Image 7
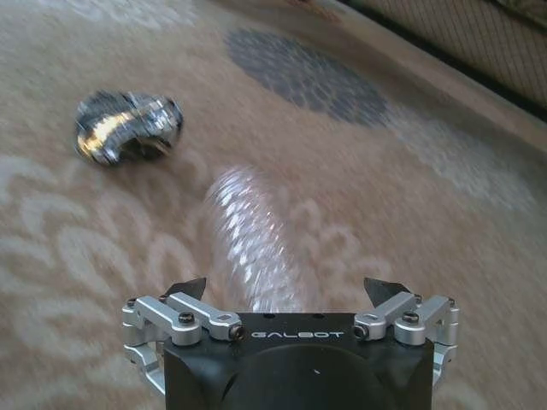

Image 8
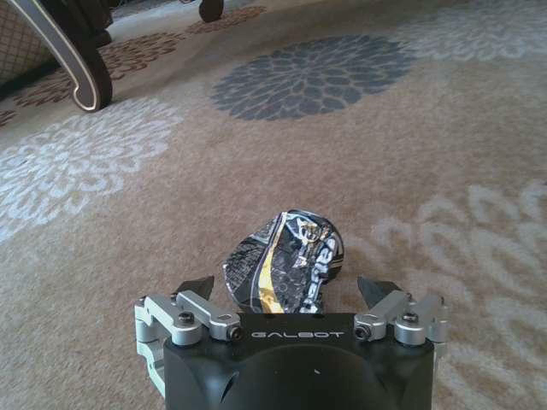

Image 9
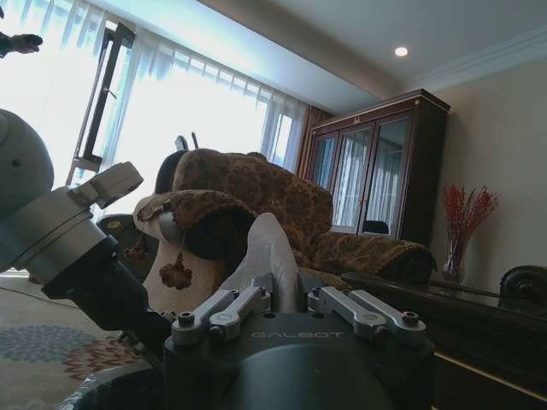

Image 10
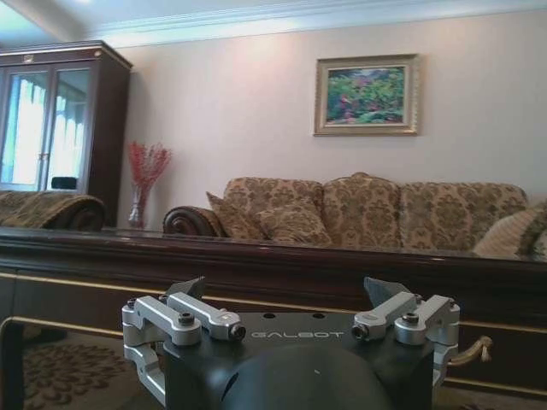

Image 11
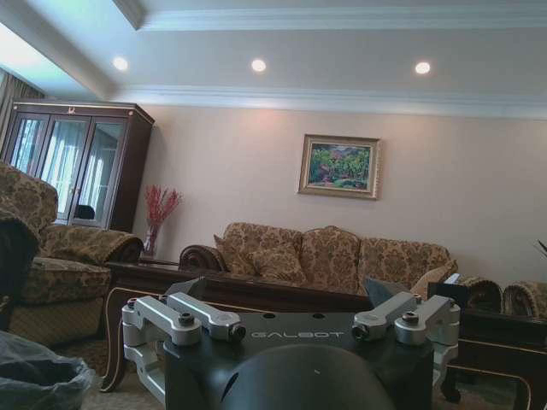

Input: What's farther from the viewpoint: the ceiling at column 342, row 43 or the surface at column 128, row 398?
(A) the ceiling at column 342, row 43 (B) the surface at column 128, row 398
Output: (A) the ceiling at column 342, row 43
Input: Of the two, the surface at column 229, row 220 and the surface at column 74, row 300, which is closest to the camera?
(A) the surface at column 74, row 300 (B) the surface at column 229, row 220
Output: (A) the surface at column 74, row 300
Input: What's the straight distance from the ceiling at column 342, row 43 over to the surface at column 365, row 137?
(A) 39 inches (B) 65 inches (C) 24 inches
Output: (A) 39 inches
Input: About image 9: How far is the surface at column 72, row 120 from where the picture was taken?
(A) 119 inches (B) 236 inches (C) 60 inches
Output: (A) 119 inches
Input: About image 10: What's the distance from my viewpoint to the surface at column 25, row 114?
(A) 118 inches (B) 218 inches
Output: (A) 118 inches
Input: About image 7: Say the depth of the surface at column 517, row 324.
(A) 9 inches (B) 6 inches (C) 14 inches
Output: (C) 14 inches
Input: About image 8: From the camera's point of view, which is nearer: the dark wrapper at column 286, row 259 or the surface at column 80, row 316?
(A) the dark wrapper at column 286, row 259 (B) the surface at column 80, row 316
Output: (A) the dark wrapper at column 286, row 259
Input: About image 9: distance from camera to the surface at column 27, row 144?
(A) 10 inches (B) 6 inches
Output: (A) 10 inches
